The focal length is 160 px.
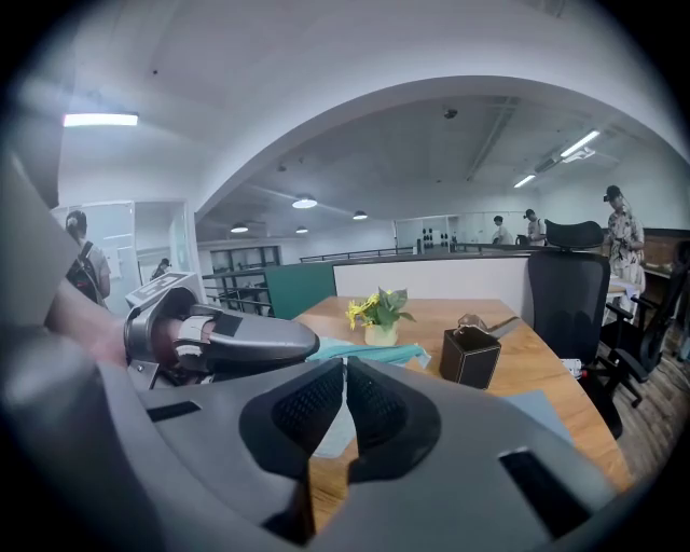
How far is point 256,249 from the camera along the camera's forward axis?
4.976m

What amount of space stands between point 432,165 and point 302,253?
4908 mm

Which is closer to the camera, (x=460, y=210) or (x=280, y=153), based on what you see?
(x=280, y=153)

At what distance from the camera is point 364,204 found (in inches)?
208.95

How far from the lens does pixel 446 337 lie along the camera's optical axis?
30.2cm

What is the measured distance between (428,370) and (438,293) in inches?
21.76

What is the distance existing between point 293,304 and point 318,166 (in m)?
3.503

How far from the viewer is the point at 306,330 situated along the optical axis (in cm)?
11.4

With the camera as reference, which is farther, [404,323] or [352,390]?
[404,323]

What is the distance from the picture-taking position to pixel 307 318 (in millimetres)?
772

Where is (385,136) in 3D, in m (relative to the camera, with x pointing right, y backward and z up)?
(0.744, -2.513, 2.695)

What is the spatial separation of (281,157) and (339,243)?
341.6 cm

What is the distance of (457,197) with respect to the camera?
4.186m

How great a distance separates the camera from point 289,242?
545.2 centimetres

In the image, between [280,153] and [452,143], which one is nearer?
[280,153]

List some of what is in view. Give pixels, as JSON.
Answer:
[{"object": "pouch", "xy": [377, 353]}]

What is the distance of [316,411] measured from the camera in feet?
0.253

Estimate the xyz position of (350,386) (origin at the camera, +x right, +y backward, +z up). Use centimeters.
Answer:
(0.3, -9.4, -7.2)
